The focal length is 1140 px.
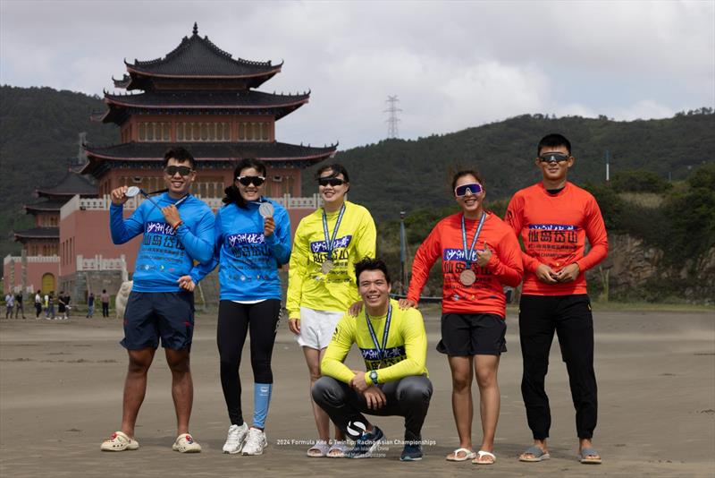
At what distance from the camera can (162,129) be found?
54.7m

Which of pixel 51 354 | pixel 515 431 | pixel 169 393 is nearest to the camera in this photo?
pixel 515 431

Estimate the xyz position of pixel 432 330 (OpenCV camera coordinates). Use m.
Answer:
(1.95, 2.40, 29.75)

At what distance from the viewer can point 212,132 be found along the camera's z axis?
5459 cm

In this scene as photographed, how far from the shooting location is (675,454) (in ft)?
24.0

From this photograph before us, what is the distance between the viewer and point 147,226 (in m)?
7.62

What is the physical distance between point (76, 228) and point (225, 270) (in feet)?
154

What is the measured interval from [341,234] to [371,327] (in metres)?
0.68

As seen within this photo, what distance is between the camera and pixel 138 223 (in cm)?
770

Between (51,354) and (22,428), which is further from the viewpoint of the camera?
(51,354)

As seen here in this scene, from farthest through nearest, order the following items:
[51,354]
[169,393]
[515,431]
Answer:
[51,354]
[169,393]
[515,431]

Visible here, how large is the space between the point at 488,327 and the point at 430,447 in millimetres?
1113

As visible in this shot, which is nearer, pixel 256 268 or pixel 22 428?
pixel 256 268

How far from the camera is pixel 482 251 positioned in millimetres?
6871

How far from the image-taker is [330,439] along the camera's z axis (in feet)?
24.6

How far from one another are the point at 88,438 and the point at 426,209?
65.0 meters

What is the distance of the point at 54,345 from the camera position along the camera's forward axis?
2272cm

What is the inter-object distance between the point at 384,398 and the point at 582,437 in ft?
4.07

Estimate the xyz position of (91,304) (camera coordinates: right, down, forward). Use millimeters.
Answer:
(-9348, 2310, 40000)

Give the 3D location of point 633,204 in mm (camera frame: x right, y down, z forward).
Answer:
(13844, -1728, 57125)

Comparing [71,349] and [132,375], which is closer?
[132,375]

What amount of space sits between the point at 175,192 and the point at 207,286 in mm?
39622

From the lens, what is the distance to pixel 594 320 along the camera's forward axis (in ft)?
112
